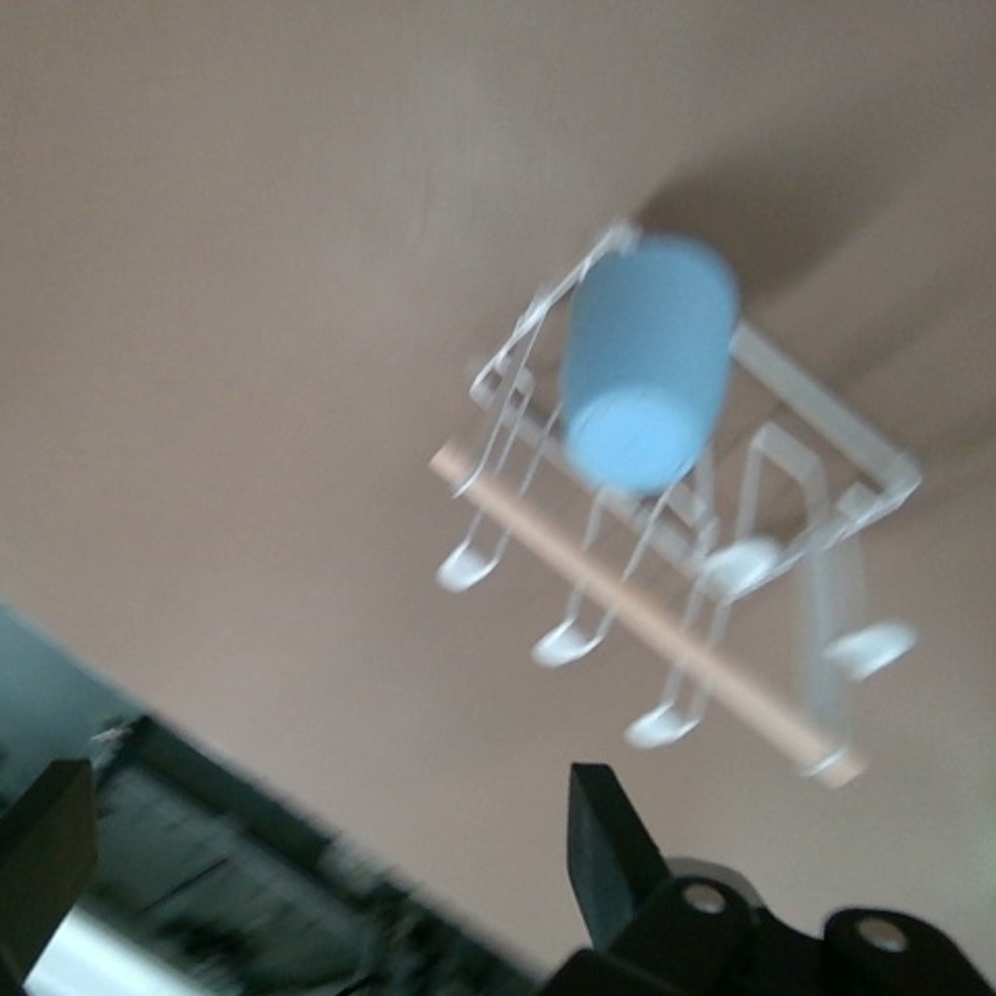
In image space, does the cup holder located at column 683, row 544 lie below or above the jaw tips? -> Above.
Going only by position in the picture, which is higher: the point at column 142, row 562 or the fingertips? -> The point at column 142, row 562.
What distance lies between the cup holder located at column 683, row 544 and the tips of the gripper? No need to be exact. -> Roughly 433mm.
